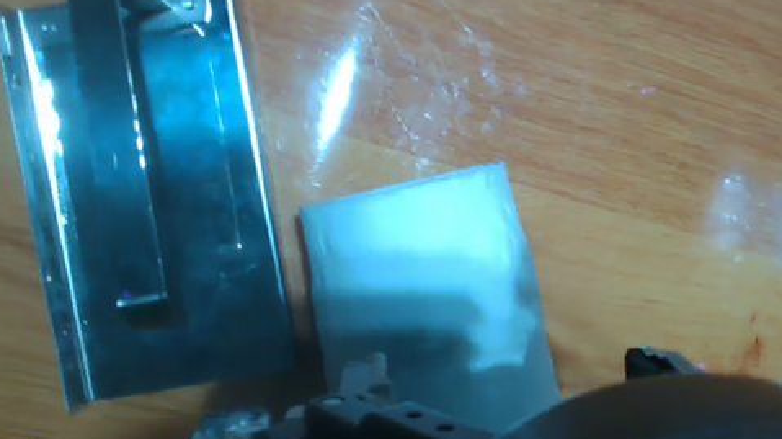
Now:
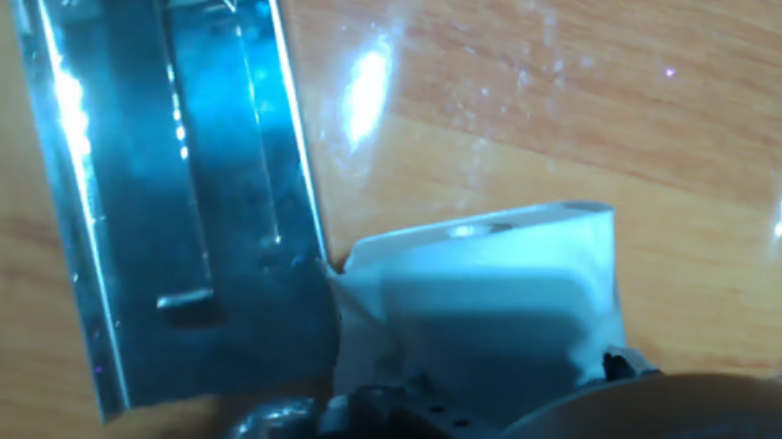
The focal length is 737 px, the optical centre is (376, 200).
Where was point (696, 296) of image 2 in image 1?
[617, 305]
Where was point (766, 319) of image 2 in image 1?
[681, 327]
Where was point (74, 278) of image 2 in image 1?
[47, 278]
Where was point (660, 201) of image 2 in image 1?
[585, 219]
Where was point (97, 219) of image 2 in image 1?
[68, 225]
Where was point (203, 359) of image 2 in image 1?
[163, 356]
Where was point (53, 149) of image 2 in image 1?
[29, 160]
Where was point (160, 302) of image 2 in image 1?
[118, 304]
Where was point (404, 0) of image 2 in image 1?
[355, 32]
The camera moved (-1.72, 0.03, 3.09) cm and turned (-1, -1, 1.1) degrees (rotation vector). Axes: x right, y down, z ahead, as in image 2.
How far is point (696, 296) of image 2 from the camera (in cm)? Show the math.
Match in image 1: (617, 305)
Lens distortion: small
Corrected for the turn = (617, 305) rotated by (1, 1, -1.1) degrees = (633, 288)
Shift in x = 633 - 696 = -63 px
Pixels from centre = 633 - 376 = 257 px
Depth = (focal length × move right - pixels from centre × move ahead) / shift = (737 × (-1.72) - 257 × 3.09) / (-63) = (-1267.64 - 794.13) / (-63) = -2061.77 / (-63) = 32.7 cm
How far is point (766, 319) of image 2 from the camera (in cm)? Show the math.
Match in image 1: (681, 327)
Lens distortion: small
Corrected for the turn = (681, 327) rotated by (1, 1, -1.1) degrees = (698, 309)
Shift in x = 698 - 766 = -68 px
Pixels from centre = 698 - 376 = 322 px
Depth = (focal length × move right - pixels from centre × move ahead) / shift = (737 × (-1.72) - 322 × 3.09) / (-68) = (-1267.64 - 994.98) / (-68) = -2262.62 / (-68) = 33.3 cm
